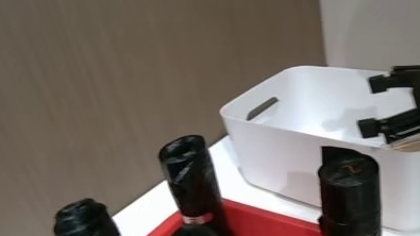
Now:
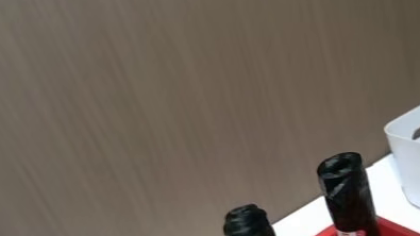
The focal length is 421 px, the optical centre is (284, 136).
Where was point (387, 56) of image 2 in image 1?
[217, 40]
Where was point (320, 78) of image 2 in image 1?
[150, 61]
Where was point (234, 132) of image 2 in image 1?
[53, 122]
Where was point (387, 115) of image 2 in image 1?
[220, 99]
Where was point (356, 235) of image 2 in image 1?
[204, 219]
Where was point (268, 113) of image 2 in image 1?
[93, 99]
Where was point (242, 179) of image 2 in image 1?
[66, 174]
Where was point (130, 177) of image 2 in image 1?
out of view
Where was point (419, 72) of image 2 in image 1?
[248, 57]
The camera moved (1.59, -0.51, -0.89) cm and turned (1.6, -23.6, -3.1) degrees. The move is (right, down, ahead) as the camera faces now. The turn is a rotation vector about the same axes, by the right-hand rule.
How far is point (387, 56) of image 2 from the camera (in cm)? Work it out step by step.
Same point in image 1: (217, 40)
Lens distortion: small
With the camera's turn undone = (217, 40) rotated by (-1.6, 23.6, 3.1) degrees = (398, 52)
Disparity in x = 398 - 387 = 11 px
Pixels from centre = 398 - 284 = 114 px
Depth = (focal length · move right - pixels from centre · move ahead) / disparity = (421 · 1.59 - 114 · (-0.89)) / 11 = (669.39 - (-101.46)) / 11 = 770.85 / 11 = 70.1 cm
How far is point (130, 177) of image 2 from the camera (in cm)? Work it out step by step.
Same point in image 1: out of view, so can't triangulate
Estimated depth ≈ 52.4 cm
